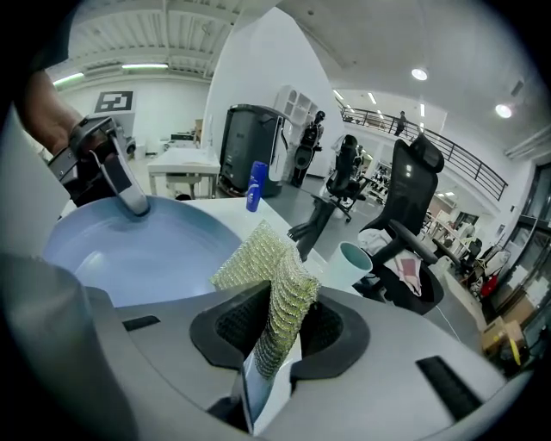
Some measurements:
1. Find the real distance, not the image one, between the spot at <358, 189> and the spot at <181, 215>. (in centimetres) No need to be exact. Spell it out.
one hundred ninety-seven centimetres
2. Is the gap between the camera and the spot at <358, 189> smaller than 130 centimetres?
no
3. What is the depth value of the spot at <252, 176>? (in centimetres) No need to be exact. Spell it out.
forty-two centimetres
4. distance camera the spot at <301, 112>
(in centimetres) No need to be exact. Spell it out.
two hundred thirty-two centimetres
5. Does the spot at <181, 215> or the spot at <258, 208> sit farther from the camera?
the spot at <258, 208>
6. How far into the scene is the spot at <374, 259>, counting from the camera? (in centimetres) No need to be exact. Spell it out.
fifty centimetres
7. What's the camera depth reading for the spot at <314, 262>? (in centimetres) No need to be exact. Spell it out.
thirty-five centimetres
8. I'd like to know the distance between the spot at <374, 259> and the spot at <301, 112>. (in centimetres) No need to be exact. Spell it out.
three hundred seven centimetres
